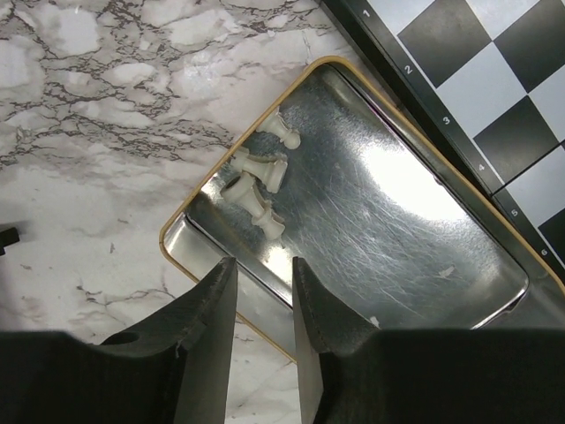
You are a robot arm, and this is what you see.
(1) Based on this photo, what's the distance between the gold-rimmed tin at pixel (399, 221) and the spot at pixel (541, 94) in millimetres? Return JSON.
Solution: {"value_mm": 92}
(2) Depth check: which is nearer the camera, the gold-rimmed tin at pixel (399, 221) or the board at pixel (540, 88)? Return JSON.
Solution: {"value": "board"}
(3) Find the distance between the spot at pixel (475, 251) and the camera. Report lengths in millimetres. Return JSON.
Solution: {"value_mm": 223}
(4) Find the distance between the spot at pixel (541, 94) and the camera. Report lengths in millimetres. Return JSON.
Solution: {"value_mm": 183}
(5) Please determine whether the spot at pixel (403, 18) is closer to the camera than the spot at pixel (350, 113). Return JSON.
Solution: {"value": true}
